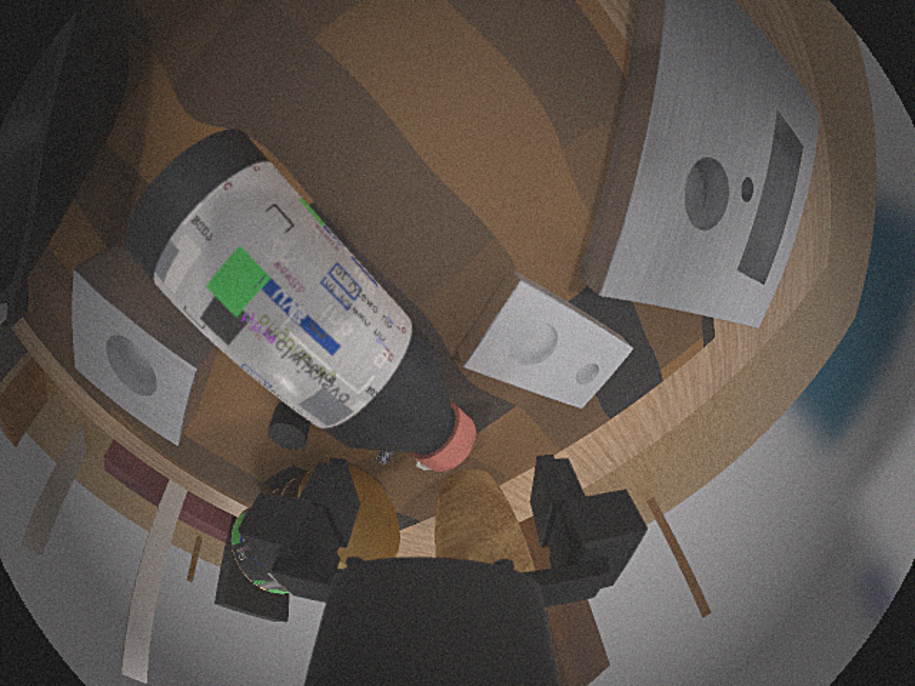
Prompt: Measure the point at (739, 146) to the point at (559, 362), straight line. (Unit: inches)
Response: 5.6 inches

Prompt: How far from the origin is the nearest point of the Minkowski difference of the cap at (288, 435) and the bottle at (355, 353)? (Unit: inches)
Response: 1.3 inches

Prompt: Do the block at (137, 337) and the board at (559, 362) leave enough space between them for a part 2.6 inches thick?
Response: Yes

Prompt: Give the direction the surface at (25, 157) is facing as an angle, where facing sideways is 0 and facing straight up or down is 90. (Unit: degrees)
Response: 39 deg

